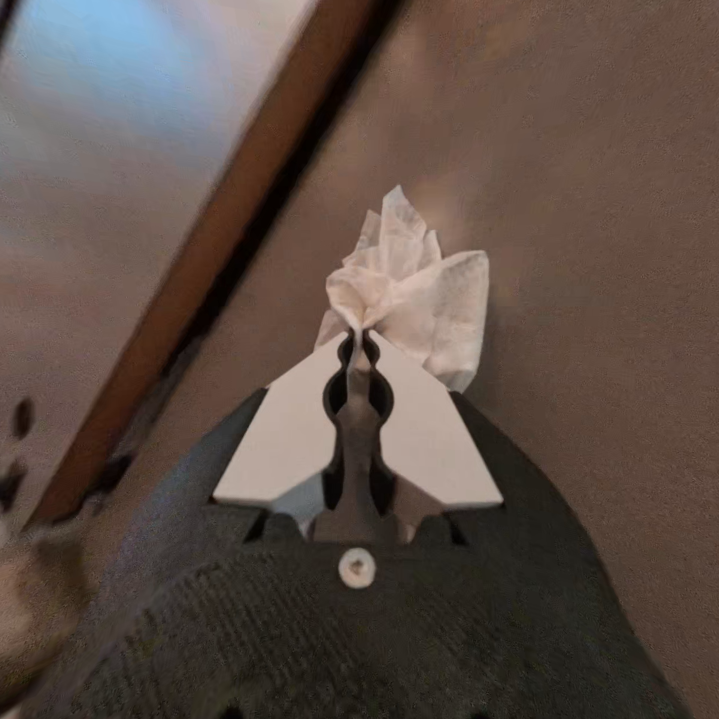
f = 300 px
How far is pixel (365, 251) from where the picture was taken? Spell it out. sixteen centimetres
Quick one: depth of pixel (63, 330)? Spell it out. twenty-four centimetres
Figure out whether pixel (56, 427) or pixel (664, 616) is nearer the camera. pixel (664, 616)
